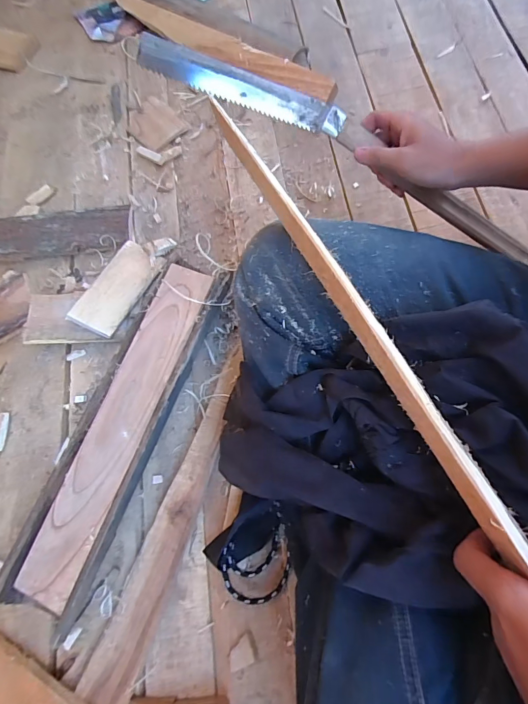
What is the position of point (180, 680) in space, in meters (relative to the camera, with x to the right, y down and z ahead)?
(-0.079, 0.337, 0.438)

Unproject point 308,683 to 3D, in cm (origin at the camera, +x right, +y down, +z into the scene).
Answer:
(3.5, 22.8, 28.2)

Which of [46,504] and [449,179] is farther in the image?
[46,504]

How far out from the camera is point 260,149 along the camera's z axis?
63.4 cm

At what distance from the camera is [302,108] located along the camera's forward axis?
381mm

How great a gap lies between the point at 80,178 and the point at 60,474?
47.9 cm

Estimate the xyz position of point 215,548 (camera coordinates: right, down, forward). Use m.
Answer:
(-0.047, 0.211, 0.445)

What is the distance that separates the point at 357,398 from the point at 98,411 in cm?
32.4

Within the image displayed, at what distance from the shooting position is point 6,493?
0.528m

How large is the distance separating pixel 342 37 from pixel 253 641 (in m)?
0.961

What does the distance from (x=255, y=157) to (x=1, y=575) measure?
19.41 inches

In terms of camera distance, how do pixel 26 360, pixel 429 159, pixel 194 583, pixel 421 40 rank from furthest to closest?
pixel 421 40 → pixel 26 360 → pixel 194 583 → pixel 429 159

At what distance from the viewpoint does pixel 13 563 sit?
0.454 m

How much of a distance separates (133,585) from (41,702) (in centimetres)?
12.1

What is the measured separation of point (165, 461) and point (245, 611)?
0.620 ft

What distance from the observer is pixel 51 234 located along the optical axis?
24.15 inches

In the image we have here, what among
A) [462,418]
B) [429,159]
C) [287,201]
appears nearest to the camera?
[462,418]

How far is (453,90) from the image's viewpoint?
0.607 metres

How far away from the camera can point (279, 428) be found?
34.4cm

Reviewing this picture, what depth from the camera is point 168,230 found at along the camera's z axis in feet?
2.025

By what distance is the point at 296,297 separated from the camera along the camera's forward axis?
340 mm

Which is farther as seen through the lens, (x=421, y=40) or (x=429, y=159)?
(x=421, y=40)
